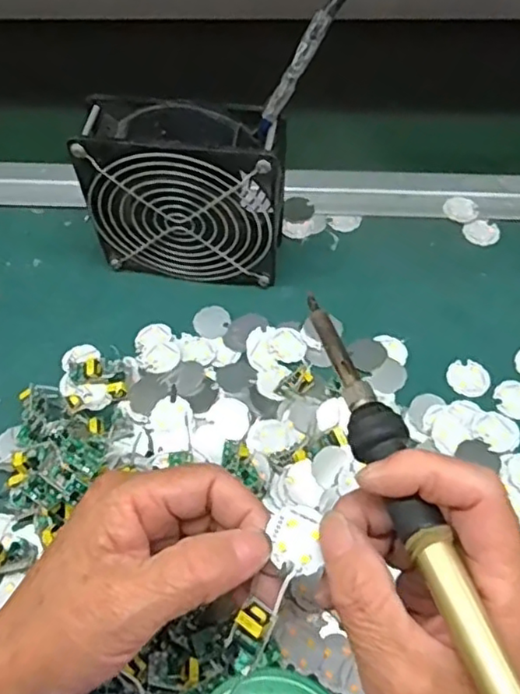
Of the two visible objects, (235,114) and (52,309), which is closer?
(235,114)

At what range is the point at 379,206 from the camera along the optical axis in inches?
17.95

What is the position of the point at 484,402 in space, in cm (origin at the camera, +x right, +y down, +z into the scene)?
(13.3, 3.2, 38.0)

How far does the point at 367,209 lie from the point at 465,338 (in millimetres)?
120

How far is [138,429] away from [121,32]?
412mm

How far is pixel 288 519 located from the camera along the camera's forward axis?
0.783ft

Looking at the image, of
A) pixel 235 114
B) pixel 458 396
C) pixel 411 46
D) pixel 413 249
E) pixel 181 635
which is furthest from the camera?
pixel 411 46

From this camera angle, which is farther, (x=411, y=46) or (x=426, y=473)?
(x=411, y=46)

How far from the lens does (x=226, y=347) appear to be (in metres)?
0.398

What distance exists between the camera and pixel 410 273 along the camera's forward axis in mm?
428

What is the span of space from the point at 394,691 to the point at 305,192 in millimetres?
338

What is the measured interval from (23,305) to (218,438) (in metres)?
0.175

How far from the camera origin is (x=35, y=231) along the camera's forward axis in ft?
1.475

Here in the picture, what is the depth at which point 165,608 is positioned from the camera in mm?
214

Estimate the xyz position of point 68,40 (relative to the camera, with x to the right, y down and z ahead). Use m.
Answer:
(-0.183, -0.293, 0.562)

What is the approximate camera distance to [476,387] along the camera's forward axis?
0.384 metres

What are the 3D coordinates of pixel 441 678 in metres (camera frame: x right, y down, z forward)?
(0.056, 0.102, 0.203)

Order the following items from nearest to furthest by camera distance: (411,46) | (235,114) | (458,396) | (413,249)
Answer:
(235,114), (458,396), (413,249), (411,46)

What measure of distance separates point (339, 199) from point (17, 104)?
324 mm

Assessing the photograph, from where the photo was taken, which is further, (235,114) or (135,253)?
(135,253)

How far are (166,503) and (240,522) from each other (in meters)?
0.030

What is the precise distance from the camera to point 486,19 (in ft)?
1.794

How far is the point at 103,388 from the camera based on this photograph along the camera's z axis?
37.3cm
